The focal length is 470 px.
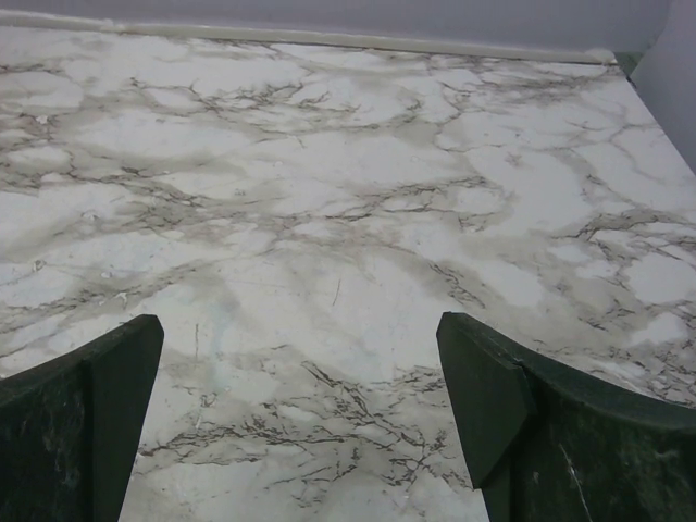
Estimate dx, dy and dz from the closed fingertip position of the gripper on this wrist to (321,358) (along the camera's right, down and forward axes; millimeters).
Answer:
(1, 32, 100)

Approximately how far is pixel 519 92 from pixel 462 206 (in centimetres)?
17.3

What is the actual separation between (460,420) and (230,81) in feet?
1.209

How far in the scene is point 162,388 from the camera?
0.229 meters

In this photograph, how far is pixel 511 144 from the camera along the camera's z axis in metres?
0.387

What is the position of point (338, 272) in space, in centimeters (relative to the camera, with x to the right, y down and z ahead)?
(-0.6, 0.7, 28.7)

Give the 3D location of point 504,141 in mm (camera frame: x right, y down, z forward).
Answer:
(126, -96, 389)

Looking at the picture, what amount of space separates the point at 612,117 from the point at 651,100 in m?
0.091

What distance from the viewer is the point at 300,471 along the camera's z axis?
212 mm

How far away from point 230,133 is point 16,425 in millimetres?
318

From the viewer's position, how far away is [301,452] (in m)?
0.217

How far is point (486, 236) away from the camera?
31.8 centimetres

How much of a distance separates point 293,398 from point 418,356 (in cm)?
7.1

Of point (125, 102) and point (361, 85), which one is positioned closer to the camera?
point (125, 102)

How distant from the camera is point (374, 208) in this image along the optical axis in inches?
12.80

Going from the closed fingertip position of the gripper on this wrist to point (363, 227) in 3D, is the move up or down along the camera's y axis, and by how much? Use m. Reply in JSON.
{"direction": "up", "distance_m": 0.041}

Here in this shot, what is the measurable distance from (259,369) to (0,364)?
131 mm

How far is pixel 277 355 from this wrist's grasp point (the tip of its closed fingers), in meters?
0.106

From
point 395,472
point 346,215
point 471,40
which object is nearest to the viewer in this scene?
point 395,472

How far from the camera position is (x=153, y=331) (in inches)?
5.43

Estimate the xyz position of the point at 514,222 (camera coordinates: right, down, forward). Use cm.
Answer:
(11.4, -2.6, 32.9)

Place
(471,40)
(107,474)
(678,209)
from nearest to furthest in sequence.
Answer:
(107,474)
(678,209)
(471,40)

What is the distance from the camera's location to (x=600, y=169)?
0.378 metres

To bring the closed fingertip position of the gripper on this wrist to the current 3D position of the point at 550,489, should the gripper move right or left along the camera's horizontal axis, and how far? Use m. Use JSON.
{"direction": "right", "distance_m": 0.050}

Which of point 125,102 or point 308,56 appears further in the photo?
point 308,56

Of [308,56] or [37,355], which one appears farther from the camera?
[308,56]

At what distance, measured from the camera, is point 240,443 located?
21.7 cm
